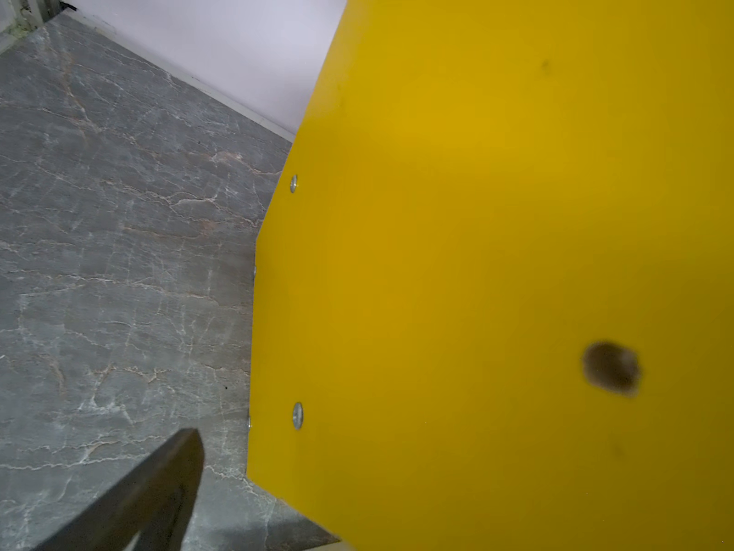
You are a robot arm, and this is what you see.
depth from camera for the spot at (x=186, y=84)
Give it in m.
~0.347 m
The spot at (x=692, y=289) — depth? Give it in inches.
~1.5 in
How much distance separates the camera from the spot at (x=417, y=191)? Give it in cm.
~8.2 cm
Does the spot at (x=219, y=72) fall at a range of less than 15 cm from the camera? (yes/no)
no
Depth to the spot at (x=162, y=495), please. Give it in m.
~0.075 m
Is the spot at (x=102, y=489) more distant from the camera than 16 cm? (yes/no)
yes
